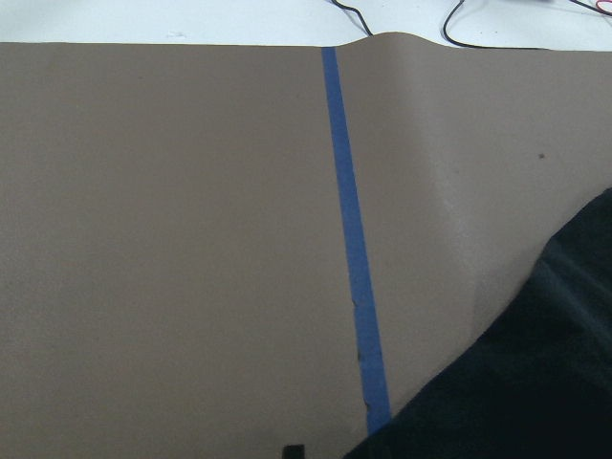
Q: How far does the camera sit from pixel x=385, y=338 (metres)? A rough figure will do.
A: About 0.19 metres from the camera.
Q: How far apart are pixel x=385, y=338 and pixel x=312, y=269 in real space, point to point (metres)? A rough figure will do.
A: It comes to 0.05 metres.
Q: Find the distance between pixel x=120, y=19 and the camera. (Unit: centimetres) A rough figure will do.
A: Somewhere near 54 centimetres.
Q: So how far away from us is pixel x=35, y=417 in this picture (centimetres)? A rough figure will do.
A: Around 17 centimetres.
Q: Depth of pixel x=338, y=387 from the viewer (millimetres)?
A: The depth is 179 millimetres.
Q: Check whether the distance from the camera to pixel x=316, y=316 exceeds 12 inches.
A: no
